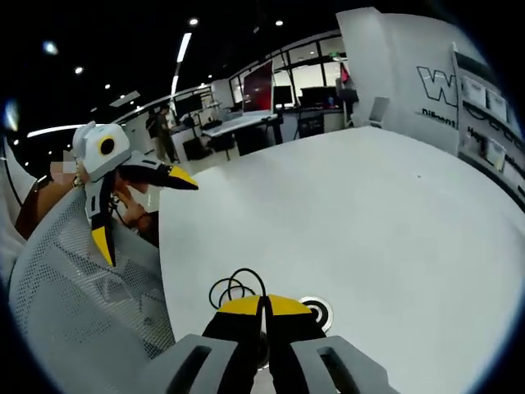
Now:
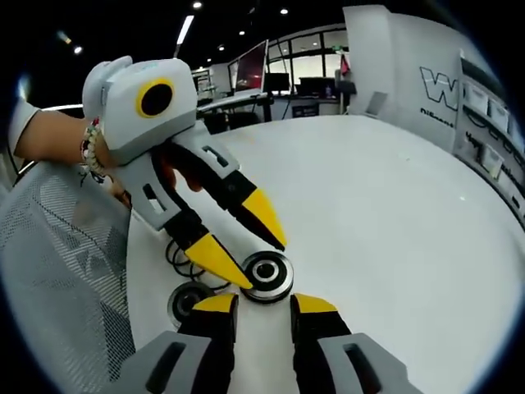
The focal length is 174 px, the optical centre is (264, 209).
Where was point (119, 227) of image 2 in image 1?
[147, 266]
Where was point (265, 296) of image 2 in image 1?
hidden
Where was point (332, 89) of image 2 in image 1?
[335, 99]
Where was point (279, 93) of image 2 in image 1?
[283, 106]
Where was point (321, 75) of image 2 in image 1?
[321, 84]
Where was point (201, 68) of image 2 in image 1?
[202, 85]
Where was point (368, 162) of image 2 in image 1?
[382, 186]
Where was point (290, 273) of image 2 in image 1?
[326, 311]
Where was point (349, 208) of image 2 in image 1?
[369, 240]
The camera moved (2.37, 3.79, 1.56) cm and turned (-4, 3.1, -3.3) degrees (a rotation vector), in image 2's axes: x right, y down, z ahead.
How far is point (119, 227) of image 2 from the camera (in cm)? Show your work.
Same point in image 1: (147, 266)
Lens distortion: too large to triangulate
Depth ≈ 20.8 cm
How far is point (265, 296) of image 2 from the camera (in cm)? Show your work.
Same point in image 1: hidden, so can't triangulate
Depth ≈ 11.2 cm
